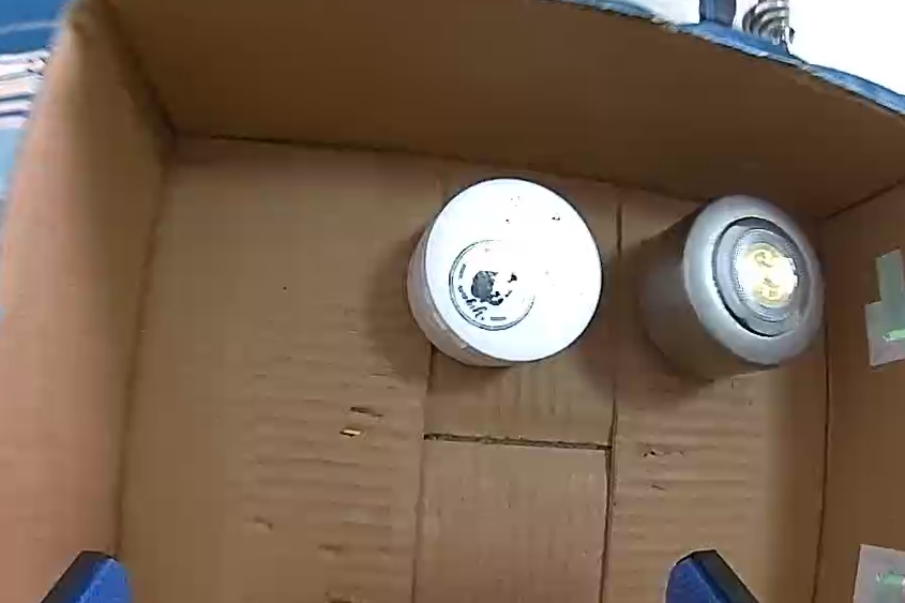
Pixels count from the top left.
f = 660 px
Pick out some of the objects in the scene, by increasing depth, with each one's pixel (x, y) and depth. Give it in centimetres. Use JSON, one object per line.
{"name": "white and black round object", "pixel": [735, 286], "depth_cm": 21.6}
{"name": "white round container", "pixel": [507, 272], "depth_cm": 22.8}

